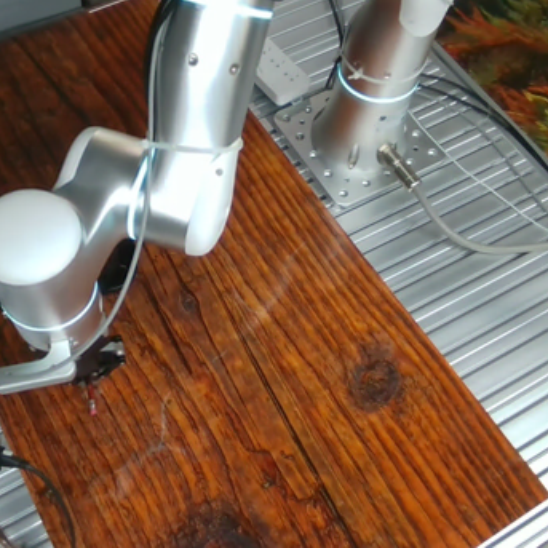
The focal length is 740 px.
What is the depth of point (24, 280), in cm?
62.2
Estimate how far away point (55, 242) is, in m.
0.612
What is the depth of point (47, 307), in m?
0.679
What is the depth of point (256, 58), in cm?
66.8
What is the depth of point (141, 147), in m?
0.718
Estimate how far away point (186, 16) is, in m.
0.636
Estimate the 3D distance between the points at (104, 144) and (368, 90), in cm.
53.1
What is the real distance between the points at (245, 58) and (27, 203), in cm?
23.0
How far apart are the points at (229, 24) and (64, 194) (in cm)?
20.3
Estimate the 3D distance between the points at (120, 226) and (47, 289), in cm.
9.9
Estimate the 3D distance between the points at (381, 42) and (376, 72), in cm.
5.5
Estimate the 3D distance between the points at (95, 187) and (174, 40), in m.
0.150
